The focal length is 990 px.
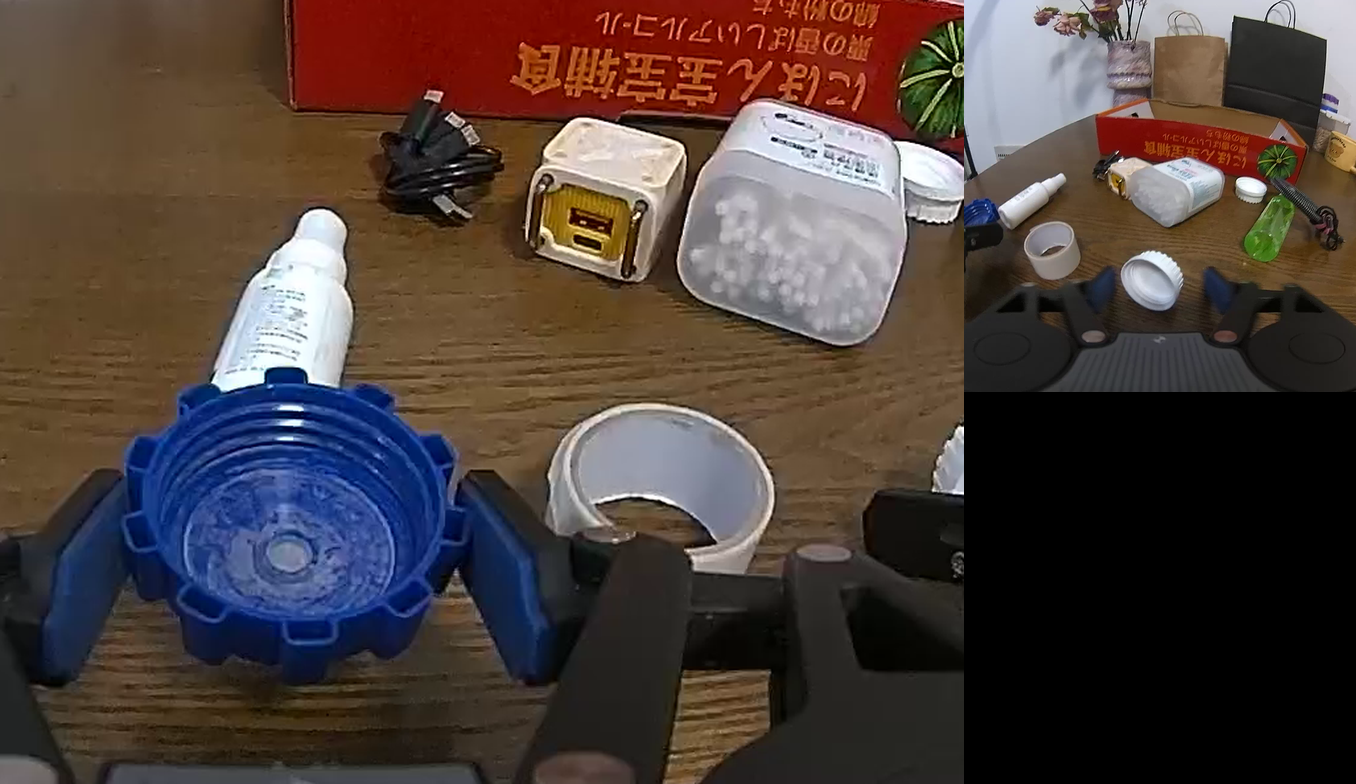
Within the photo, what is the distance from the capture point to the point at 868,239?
267mm

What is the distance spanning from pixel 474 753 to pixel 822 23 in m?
0.320

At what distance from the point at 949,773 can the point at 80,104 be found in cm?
39.1

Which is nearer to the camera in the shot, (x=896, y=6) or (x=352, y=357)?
(x=352, y=357)

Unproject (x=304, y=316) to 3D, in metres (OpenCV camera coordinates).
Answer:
(-0.041, -0.018, 0.224)

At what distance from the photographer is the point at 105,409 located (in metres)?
0.232

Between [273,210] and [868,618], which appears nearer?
[868,618]

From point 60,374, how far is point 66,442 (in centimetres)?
2.6

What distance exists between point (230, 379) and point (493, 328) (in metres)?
0.092

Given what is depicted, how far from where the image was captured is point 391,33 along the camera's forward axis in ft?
1.171

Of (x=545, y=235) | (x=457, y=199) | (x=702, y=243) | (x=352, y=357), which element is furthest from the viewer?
(x=457, y=199)

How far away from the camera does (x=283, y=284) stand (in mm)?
232

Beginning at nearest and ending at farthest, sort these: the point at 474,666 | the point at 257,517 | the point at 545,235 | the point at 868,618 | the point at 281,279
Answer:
the point at 868,618
the point at 257,517
the point at 474,666
the point at 281,279
the point at 545,235

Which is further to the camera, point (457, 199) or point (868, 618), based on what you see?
point (457, 199)

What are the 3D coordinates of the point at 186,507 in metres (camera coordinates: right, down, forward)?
(-0.045, 0.019, 0.147)

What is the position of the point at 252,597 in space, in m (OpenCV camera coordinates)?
(-0.033, 0.031, 0.142)

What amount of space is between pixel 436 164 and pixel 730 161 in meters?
0.095

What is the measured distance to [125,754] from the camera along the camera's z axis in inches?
6.35

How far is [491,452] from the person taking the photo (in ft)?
0.776

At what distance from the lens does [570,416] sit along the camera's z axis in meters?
0.250

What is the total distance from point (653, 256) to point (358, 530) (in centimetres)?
17.2

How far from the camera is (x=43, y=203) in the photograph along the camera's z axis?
0.998 feet

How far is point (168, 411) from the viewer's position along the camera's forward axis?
0.769ft
